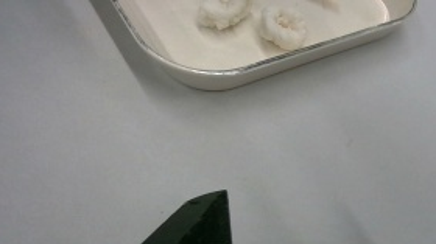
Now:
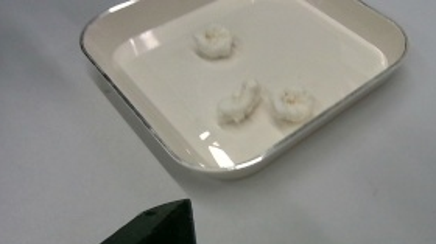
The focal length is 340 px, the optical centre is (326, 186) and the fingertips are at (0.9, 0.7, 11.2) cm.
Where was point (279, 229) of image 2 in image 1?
[242, 153]
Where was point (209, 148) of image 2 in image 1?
[179, 46]
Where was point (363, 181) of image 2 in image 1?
[340, 128]
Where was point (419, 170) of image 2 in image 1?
[397, 132]
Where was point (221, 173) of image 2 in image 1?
[190, 73]
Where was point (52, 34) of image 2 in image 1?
out of view
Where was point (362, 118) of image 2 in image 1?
[352, 66]
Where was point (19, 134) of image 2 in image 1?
out of view
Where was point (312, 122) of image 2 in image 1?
[302, 48]
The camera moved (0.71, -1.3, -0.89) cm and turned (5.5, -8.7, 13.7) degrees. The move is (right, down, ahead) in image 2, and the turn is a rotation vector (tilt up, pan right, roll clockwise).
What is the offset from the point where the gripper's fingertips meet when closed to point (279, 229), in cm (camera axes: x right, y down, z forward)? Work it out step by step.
Same point in image 1: (242, 153)
Lens distortion: small
Without the rotation = (242, 153) rotated by (-5.5, 8.7, -13.7) degrees = (293, 200)
Disparity in y = 200 - 229 = -29 px
Pixels from centre = 200 - 186 = 14 px
Depth = (focal length * move down - pixels from centre * move ahead) / disparity = (340 * (-1.3) - 14 * (-0.89)) / (-29) = (-442 - (-12.46)) / (-29) = -429.54 / (-29) = 14.8 cm
Right of the camera = (x - centre x) * depth / focal length = (279 - 326) * 14.8 / 340 = -2.0 cm
Down from the camera = (y - centre y) * depth / focal length = (229 - 186) * 14.8 / 340 = 1.9 cm
Offset = (right, down, depth) - fingertips = (-2.0, 1.9, 14.8) - (0.9, 0.7, 11.2) = (-2.9, 1.2, 3.6) cm
Between the fingers? no
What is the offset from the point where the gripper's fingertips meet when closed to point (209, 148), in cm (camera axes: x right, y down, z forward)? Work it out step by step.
Same point in image 1: (179, 46)
Lens distortion: small
Without the rotation = (179, 46) rotated by (-5.5, 8.7, -13.7) degrees = (217, 118)
Disparity in y = 118 - 148 = -30 px
Pixels from centre = 118 - 186 = -68 px
Depth = (focal length * move down - pixels from centre * move ahead) / disparity = (340 * (-1.3) - (-68) * (-0.89)) / (-30) = (-442 - 60.52) / (-30) = -502.52 / (-30) = 16.8 cm
Right of the camera = (x - centre x) * depth / focal length = (209 - 326) * 16.8 / 340 = -5.8 cm
Down from the camera = (y - centre y) * depth / focal length = (148 - 186) * 16.8 / 340 = -1.9 cm
Offset = (right, down, depth) - fingertips = (-5.8, -1.9, 16.8) - (0.9, 0.7, 11.2) = (-6.7, -2.6, 5.6) cm
Between the fingers? no
